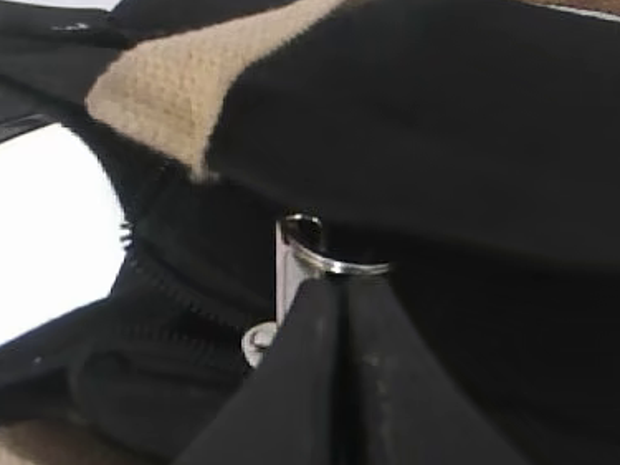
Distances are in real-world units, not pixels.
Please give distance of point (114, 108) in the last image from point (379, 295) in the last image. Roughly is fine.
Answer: 6 centimeters
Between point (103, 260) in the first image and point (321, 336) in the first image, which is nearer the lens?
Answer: Point (321, 336) in the first image
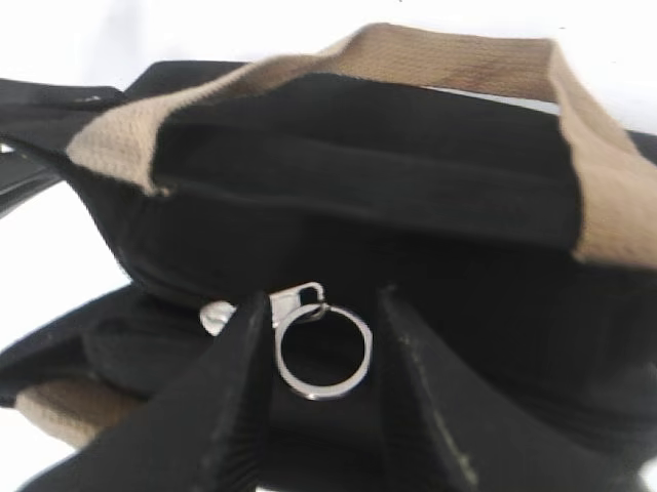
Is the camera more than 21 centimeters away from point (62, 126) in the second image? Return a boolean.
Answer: False
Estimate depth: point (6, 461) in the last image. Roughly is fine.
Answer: 40 centimeters
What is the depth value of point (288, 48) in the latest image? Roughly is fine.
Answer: 30 centimeters
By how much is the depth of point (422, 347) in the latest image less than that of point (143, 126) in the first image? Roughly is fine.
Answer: 5 centimeters
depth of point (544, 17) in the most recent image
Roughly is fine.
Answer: 26 centimeters
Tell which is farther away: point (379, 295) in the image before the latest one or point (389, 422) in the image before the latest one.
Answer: Point (379, 295) in the image before the latest one
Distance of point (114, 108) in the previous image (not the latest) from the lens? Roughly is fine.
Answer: 14 centimeters
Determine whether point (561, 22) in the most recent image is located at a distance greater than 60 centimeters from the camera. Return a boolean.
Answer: False
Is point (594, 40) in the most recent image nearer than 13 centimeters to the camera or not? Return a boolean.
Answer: False
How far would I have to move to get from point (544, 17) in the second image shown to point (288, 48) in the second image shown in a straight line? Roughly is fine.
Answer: 14 centimeters
